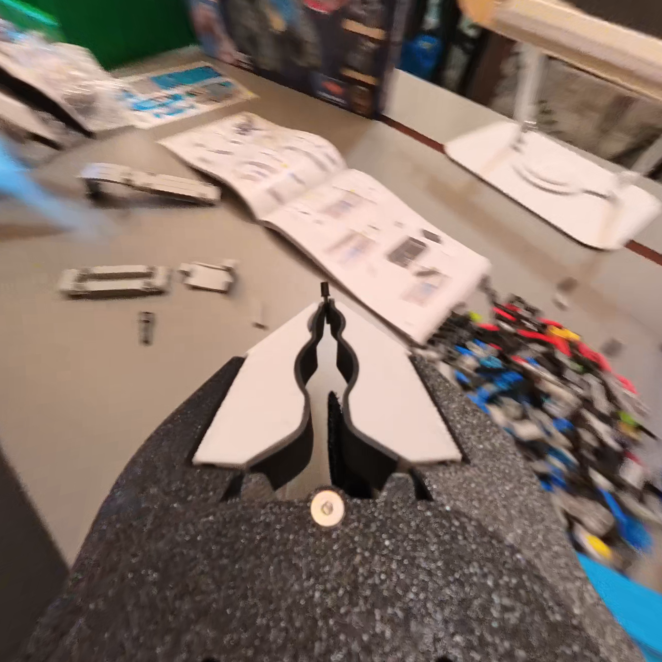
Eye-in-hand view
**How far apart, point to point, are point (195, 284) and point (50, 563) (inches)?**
7.0 in

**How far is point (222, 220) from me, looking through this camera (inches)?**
10.6 in

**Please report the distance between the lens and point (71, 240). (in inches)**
9.5 in

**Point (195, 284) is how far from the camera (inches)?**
8.9 in

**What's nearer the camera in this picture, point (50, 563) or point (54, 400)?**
point (50, 563)

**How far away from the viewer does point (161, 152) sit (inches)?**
12.4 in

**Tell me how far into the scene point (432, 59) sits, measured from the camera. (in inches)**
64.5 in

